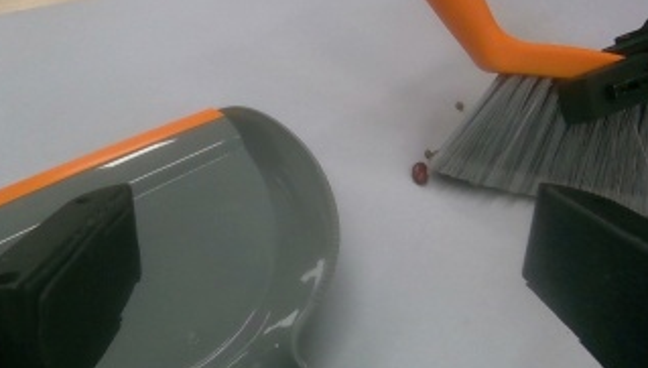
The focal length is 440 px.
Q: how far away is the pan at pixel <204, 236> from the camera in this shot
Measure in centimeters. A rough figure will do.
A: 20 centimeters or so.
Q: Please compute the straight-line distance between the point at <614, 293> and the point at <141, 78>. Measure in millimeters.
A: About 275 millimeters.
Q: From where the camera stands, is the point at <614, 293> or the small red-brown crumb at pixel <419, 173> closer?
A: That would be the point at <614, 293>.
